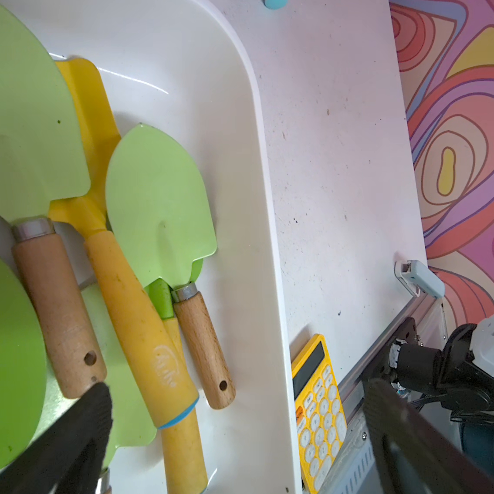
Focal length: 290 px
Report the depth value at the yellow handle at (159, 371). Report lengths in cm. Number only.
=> 14.2
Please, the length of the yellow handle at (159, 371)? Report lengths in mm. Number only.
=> 99
